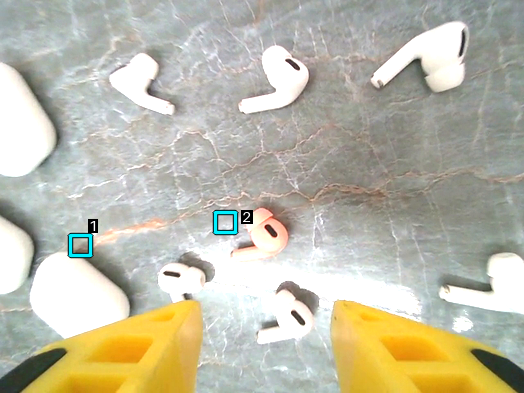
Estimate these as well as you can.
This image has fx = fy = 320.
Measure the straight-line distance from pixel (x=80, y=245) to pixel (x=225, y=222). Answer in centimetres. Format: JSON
{"value_cm": 9.9}
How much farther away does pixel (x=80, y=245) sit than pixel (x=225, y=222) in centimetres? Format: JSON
{"value_cm": 3.3}
